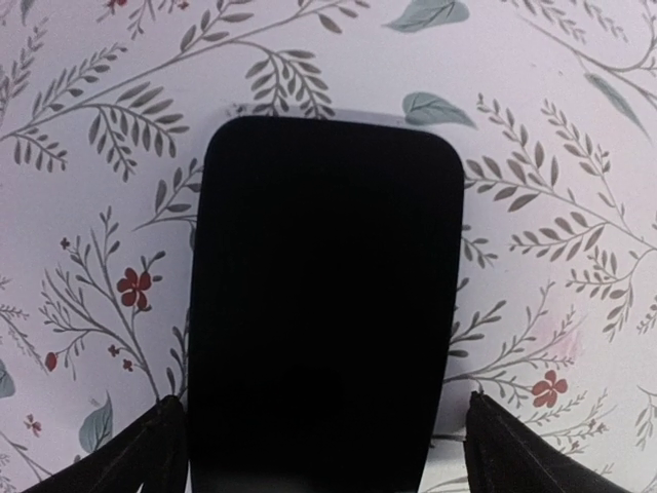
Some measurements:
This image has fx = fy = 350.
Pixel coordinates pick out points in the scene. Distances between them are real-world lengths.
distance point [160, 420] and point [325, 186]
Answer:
3.0 inches
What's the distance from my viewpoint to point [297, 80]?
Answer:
3.8 inches
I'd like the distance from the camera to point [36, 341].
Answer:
3.8 inches
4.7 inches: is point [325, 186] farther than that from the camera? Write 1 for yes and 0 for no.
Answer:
0
